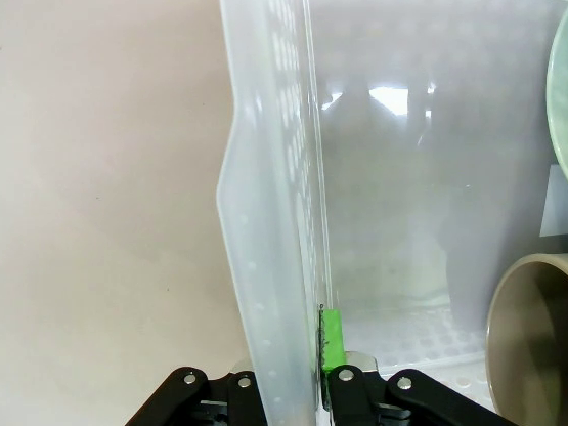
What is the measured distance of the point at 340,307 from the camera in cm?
19.0

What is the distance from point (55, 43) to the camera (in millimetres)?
138

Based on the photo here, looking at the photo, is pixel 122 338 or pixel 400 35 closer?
pixel 400 35

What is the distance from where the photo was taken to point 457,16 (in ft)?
0.46

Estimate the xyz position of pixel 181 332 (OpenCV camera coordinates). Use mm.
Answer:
(-56, 64, 188)

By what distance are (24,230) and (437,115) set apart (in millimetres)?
218

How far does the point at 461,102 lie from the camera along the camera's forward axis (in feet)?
0.50

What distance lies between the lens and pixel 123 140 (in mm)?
153

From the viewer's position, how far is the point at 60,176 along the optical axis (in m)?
0.16

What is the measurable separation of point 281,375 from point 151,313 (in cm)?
11.9

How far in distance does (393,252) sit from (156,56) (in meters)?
0.14

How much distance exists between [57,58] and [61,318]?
0.14 metres

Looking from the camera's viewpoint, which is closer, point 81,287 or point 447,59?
point 447,59

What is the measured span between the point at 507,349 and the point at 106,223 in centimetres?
21.7

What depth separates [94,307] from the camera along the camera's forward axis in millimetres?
184

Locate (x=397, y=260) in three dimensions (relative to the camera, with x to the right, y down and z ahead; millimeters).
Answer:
(57, 24, 180)

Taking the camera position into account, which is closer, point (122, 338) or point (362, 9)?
point (362, 9)

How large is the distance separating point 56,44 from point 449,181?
19.6 cm

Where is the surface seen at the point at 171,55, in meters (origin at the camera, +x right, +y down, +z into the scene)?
(-0.047, -0.066, 0.142)

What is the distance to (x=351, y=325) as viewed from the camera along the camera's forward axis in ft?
0.64

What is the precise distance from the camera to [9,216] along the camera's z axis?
6.49 inches
